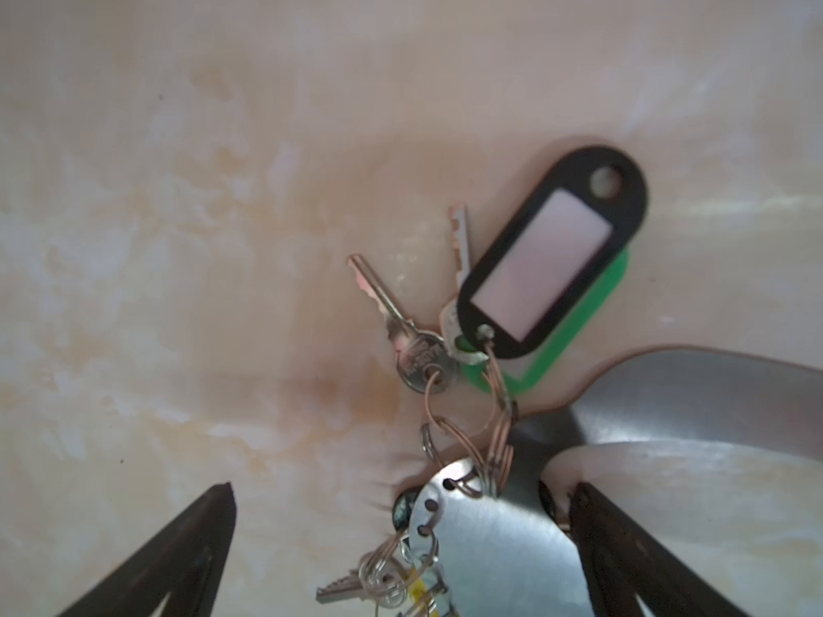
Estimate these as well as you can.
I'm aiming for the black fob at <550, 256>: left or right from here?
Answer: right
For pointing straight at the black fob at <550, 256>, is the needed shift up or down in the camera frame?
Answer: up
